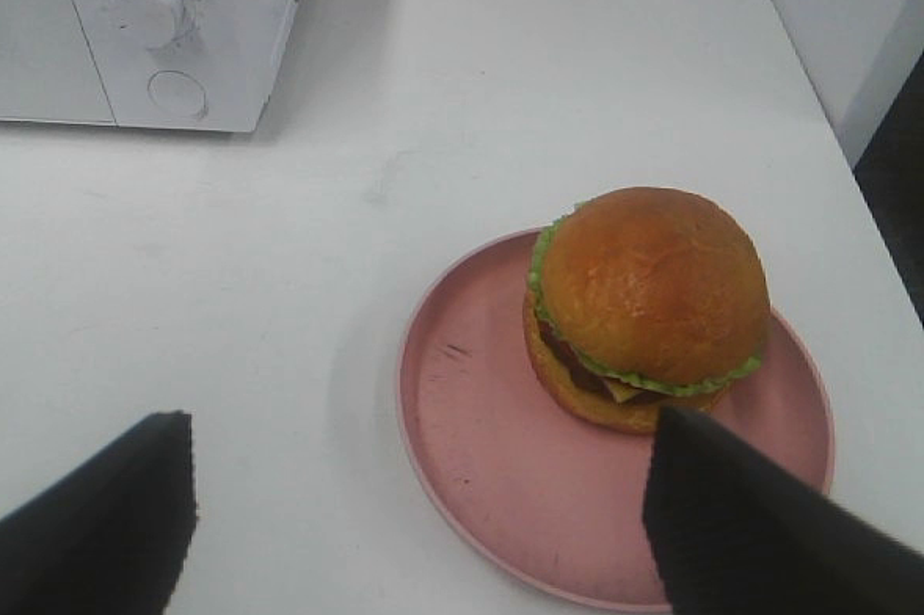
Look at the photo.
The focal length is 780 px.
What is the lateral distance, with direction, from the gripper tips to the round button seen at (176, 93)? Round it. 14 cm to the left
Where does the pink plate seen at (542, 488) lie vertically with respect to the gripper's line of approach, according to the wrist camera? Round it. 15 cm down
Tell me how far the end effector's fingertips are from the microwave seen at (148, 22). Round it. around 38 cm
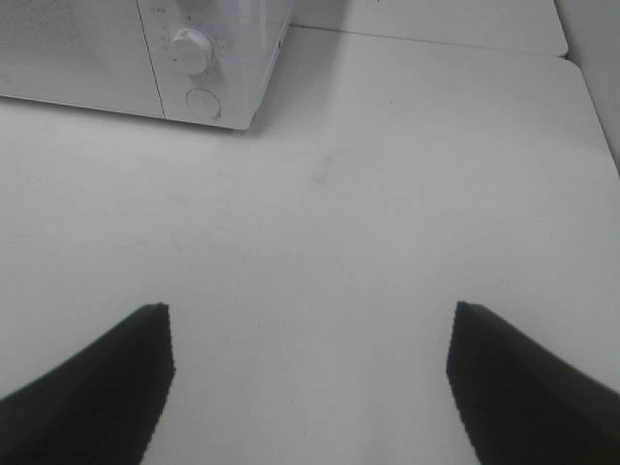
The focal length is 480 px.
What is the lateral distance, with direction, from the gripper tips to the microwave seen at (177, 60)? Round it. 11 cm to the left
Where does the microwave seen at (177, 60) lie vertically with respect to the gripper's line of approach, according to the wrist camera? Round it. 5 cm up
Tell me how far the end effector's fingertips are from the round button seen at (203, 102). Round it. around 40 cm
